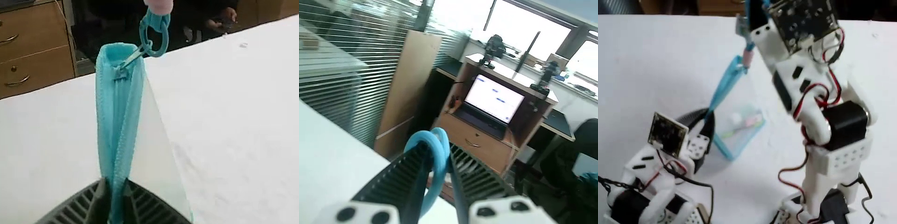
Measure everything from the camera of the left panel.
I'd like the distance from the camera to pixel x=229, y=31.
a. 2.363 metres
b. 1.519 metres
b
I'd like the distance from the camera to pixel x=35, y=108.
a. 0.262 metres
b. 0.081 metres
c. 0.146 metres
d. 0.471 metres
d
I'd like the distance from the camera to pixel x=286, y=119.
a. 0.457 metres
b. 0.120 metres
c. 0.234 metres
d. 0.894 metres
a
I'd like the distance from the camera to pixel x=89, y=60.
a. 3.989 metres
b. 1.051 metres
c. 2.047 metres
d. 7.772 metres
c
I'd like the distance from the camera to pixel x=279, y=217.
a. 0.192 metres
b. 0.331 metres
b
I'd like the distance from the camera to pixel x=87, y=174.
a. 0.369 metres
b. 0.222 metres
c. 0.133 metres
a
